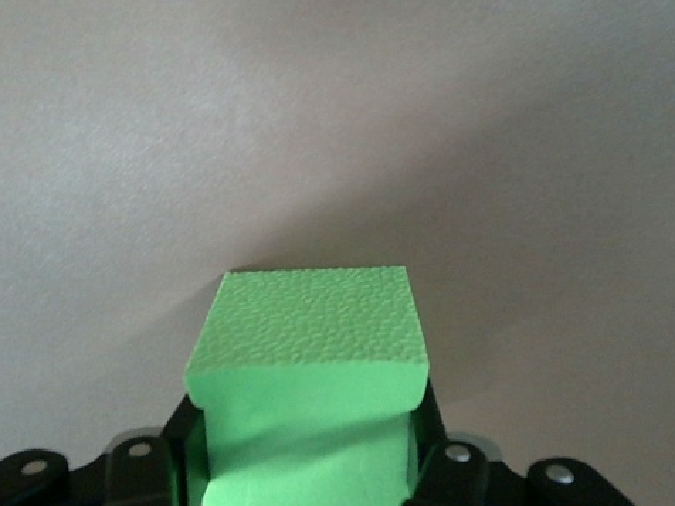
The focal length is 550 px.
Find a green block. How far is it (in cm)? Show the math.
Pixel: (307, 374)
Edge pixels: (200, 406), (414, 406)
Span in pixels = 414 - 200 = 214 px
Physical span ≈ 5.3 cm
Depth = focal length · physical span / span in pixels = 550 · 5.3 / 214 = 13.6 cm
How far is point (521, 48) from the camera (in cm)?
17.0
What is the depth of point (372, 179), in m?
0.18
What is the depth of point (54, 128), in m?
0.17
